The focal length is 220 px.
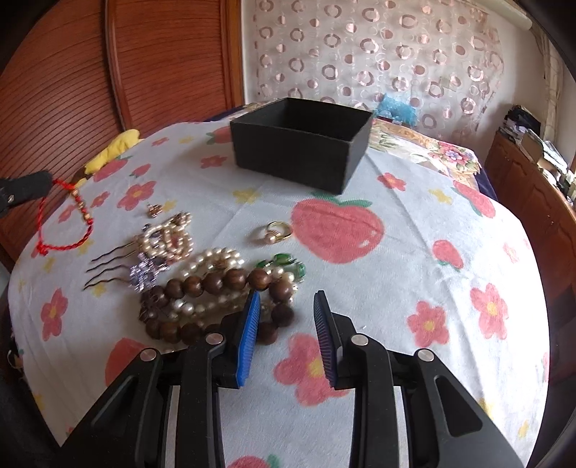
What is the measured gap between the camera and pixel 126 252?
0.16m

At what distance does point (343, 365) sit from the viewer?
70mm

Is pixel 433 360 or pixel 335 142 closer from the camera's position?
pixel 433 360

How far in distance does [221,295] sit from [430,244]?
17.2 centimetres

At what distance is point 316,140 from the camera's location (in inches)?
6.80

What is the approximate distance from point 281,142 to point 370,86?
1.93 metres

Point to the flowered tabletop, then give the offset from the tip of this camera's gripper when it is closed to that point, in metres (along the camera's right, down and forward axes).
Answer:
[414, 252], offset (0.102, -0.028, 0.030)

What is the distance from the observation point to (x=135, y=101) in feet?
1.99

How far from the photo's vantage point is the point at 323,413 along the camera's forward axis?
0.09m

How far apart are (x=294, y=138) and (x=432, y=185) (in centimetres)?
18.0

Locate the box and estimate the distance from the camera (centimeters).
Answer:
[300,144], 18.3 centimeters

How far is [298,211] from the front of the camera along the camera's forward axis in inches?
7.48

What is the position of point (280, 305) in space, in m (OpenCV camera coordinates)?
(-0.003, 0.035, 0.123)

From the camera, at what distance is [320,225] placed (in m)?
0.18

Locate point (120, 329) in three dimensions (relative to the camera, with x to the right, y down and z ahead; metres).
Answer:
(-0.118, 0.062, 0.115)

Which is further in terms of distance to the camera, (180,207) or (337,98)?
(337,98)

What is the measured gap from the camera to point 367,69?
136.1cm

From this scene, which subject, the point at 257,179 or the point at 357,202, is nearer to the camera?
the point at 357,202

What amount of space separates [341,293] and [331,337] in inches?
2.37

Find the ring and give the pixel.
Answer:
[275, 232]
